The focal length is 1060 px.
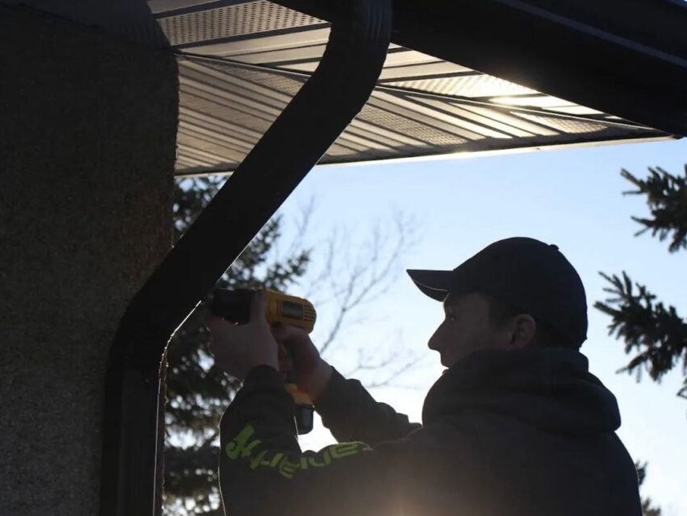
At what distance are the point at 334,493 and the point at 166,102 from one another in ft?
4.40

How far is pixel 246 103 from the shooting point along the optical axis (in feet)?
12.3

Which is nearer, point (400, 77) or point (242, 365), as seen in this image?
point (242, 365)

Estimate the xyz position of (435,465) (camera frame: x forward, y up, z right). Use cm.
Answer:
(231, -45, 20)

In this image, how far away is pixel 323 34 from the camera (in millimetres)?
2968

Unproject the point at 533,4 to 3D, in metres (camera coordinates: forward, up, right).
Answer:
(2.47, 0.59, 0.44)

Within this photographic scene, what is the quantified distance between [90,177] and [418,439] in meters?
1.16

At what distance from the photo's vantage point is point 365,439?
325 centimetres

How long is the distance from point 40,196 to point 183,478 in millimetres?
12911

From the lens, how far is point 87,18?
9.47ft

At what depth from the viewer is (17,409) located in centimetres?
260

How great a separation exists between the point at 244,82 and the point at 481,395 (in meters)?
1.55

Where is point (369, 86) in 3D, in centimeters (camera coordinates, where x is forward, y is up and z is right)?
(223, 36, 5)

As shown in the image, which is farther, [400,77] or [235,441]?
[400,77]

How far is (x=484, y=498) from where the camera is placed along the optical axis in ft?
7.59

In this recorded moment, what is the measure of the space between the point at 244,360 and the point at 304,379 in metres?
0.60

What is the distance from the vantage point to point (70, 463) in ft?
8.84

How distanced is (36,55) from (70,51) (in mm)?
111

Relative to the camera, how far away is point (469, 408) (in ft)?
8.00

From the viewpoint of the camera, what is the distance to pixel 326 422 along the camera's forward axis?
3.25 m

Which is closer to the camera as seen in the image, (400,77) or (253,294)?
(253,294)
